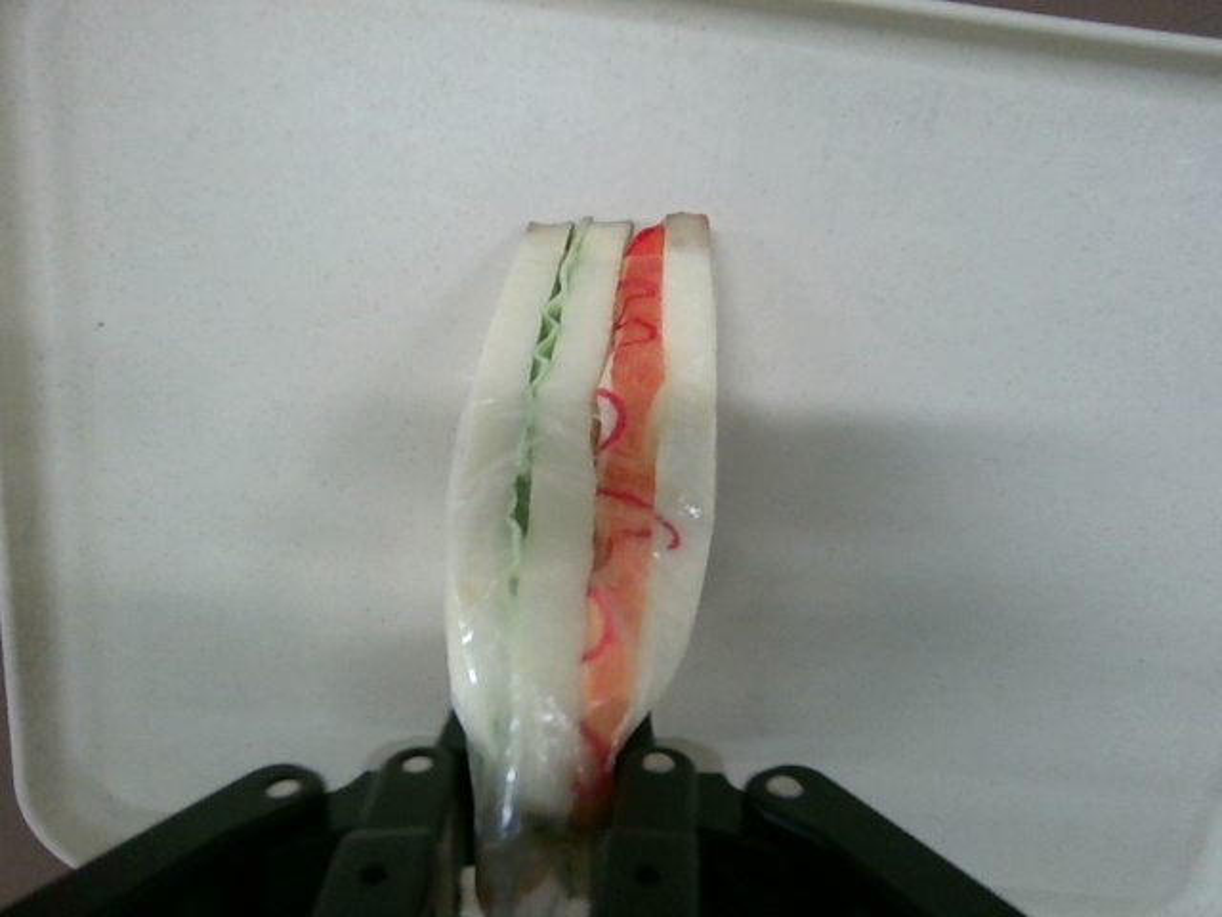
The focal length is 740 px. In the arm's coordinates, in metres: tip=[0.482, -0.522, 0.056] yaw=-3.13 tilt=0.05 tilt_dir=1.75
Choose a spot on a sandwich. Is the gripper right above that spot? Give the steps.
Sandwich: at (583, 516)
Spot straight below the gripper: (561, 705)
Error right in the picture ≈ 0.007 m
Error up in the picture ≈ 0.050 m
Picture right, in the arm's axes = (cos(yaw), sin(yaw)) = (cos(-3.13), sin(-3.13)) = (-1.000, -0.012)
Picture up, in the arm's axes = (-sin(yaw), cos(yaw)) = (0.012, -1.000)
Move = error right × picture right + error up × picture up = 0.007 × (-1.000, -0.012) + 0.050 × (0.012, -1.000) = (-0.006, -0.050) m
New position = tip + move = (0.482, -0.522) + (-0.006, -0.050) = (0.476, -0.572) m
Length of the move = √((-0.006)² + (-0.050)²) = 0.050 m
Lined up (within 0.02 m)? 0.050 ≥ 0.02, so no
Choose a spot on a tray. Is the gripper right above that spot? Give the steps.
Tray: at (991, 383)
Spot straight below the gripper: (561, 705)
Error right in the picture ≈ 0.117 m
Error up in the picture ≈ 0.066 m
Picture right, in the arm's axes = (cos(yaw), sin(yaw)) = (cos(-3.13), sin(-3.13)) = (-1.000, -0.012)
Picture up, in the arm's axes = (-sin(yaw), cos(yaw)) = (0.012, -1.000)
Move = error right × picture right + error up × picture up = 0.117 × (-1.000, -0.012) + 0.066 × (0.012, -1.000) = (-0.116, -0.067) m
New position = tip + move = (0.482, -0.522) + (-0.116, -0.067) = (0.366, -0.589) m
Length of the move = √((-0.116)² + (-0.067)²) = 0.134 m
Lined up (within 0.02 m)? 0.134 ≥ 0.02, so no
